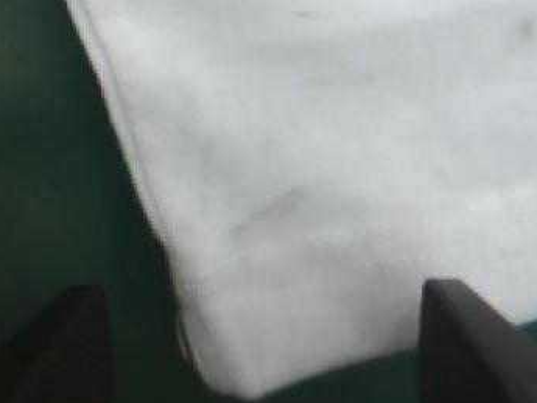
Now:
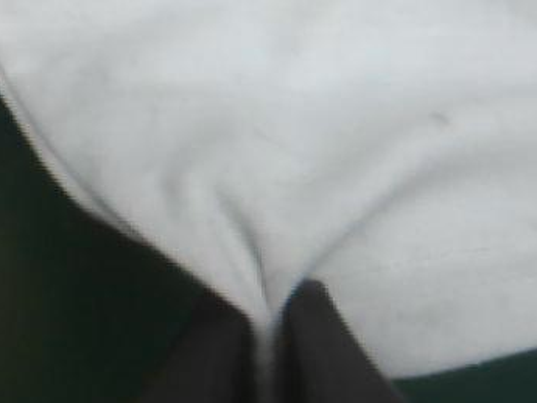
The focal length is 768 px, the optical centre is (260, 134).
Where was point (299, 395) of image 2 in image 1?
on the gripper
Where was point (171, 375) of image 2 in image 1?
on the gripper
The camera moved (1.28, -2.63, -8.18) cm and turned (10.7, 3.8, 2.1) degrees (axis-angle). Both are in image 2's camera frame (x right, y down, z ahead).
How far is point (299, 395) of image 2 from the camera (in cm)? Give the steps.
Same point in image 1: it moves with the camera, so can't triangulate
Depth ≈ 8.8 cm
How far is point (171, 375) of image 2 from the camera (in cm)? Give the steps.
Same point in image 1: it moves with the camera, so can't triangulate
Depth ≈ 8.8 cm
